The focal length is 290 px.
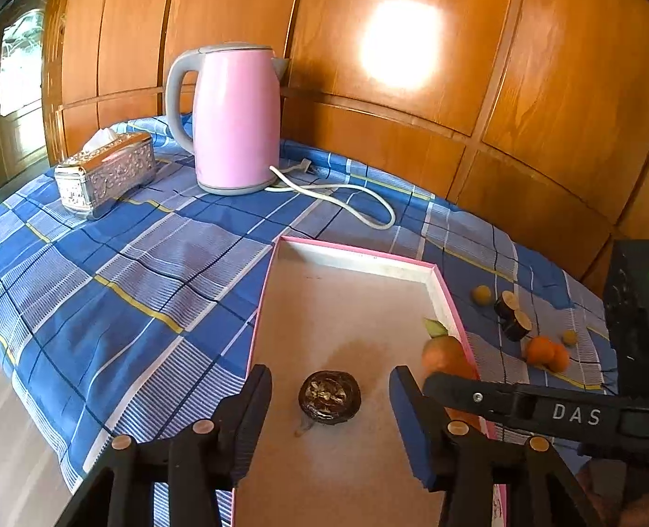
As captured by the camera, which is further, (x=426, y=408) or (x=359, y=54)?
(x=359, y=54)

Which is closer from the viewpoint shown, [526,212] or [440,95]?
[440,95]

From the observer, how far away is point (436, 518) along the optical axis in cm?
13.2

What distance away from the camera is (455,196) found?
0.526 metres

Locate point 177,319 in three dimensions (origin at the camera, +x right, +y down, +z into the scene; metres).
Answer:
(-0.134, 0.048, 0.235)

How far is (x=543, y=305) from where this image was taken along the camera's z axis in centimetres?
36.6

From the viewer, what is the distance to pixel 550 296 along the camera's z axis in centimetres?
38.8

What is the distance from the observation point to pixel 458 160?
48.0 centimetres

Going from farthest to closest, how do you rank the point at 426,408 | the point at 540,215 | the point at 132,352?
the point at 540,215 > the point at 132,352 > the point at 426,408

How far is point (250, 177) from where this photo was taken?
432mm

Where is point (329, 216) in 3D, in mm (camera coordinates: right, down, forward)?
(8, -71, 426)

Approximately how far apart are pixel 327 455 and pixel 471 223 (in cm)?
47.5

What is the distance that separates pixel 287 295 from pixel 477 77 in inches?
19.20

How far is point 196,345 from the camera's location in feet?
0.722

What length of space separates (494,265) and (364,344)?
0.978 ft

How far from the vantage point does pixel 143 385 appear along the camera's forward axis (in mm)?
175

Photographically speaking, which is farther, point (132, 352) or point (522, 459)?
point (132, 352)

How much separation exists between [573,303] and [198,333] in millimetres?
602

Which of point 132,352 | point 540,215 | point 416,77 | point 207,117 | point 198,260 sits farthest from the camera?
point 540,215

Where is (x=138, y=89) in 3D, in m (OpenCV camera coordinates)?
(-0.539, -0.532, 0.596)

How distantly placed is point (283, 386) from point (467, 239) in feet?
1.271

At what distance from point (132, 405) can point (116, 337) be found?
74 millimetres

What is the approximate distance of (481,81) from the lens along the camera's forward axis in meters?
0.378
